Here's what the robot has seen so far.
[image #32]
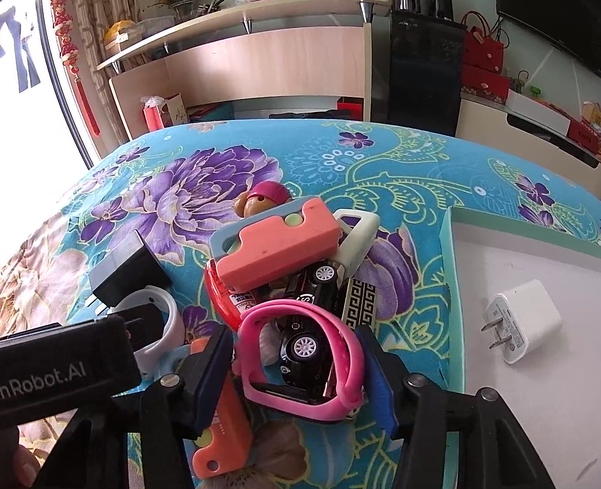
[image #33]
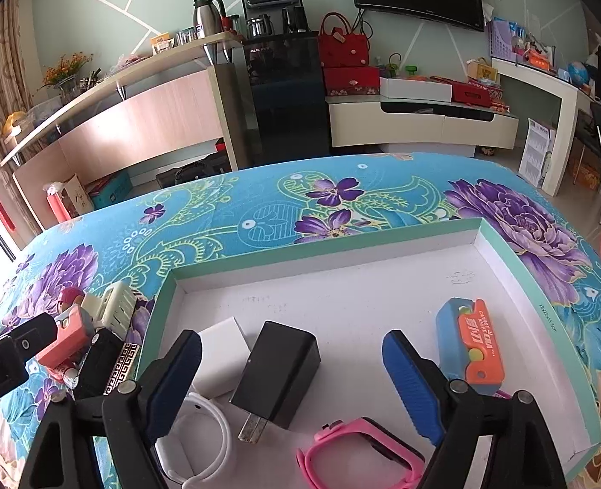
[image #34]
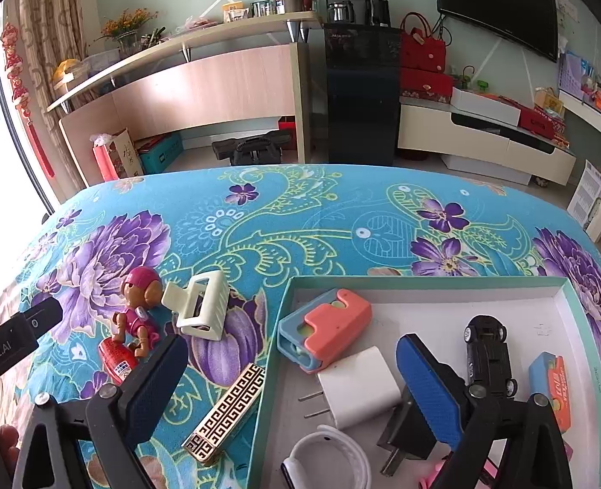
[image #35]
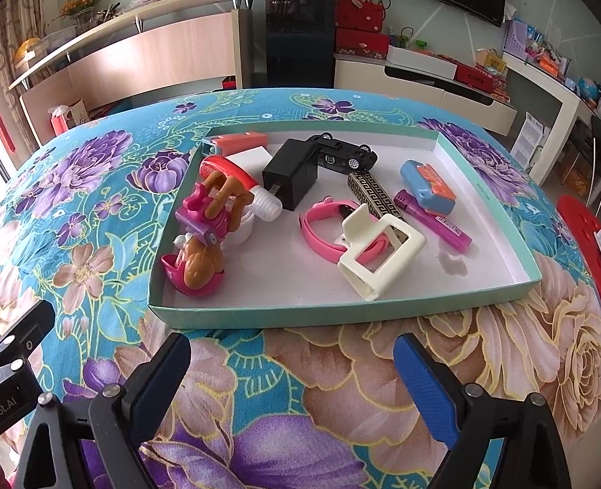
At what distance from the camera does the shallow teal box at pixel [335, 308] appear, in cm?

Approx. 13.5 centimeters

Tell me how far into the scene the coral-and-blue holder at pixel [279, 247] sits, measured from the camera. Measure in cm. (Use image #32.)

Approx. 13.3 centimeters

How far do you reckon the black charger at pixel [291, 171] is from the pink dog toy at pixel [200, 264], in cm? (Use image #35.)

Approx. 10.0 centimeters

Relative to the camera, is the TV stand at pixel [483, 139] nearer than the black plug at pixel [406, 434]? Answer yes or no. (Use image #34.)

No

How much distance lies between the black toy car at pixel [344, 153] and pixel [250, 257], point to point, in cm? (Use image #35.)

Approx. 13.8 centimeters

